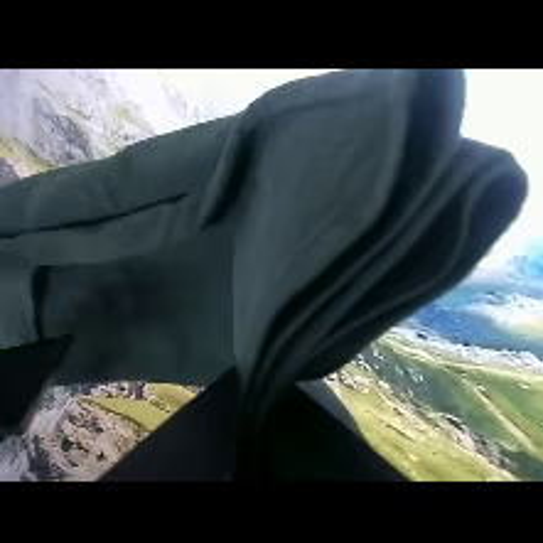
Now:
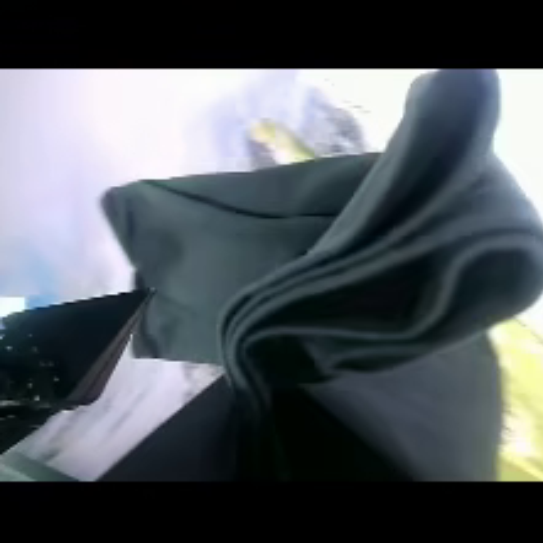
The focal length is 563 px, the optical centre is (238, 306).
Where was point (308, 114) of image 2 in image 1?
[29, 129]
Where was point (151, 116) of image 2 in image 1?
out of view
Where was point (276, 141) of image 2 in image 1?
[8, 158]
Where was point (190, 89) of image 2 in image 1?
out of view
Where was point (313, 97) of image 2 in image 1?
[28, 112]
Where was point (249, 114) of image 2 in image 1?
out of view
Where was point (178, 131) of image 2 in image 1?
out of view
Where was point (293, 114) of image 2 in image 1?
[16, 130]
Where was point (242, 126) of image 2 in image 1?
out of view
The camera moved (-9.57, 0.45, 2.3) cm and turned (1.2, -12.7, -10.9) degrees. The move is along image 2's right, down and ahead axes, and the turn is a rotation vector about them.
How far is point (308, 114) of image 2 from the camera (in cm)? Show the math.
Match in image 1: (29, 129)
Lens distortion: small
Without the rotation = (29, 129) rotated by (-1.2, 12.7, 10.9) degrees = (196, 127)
Parallax in x = 196 - 308 = -112 px
Pixels from centre = 196 - 238 = -42 px
Depth = (focal length × move right - pixels from centre × move ahead) / parallax = (563 × (-9.57) - (-42) × 2.3) / (-112) = (-5387.91 - (-96.6)) / (-112) = -5291.31 / (-112) = 47.2 cm
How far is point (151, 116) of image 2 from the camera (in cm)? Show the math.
Match in image 1: out of view, so can't triangulate
Depth ≈ 62.0 cm
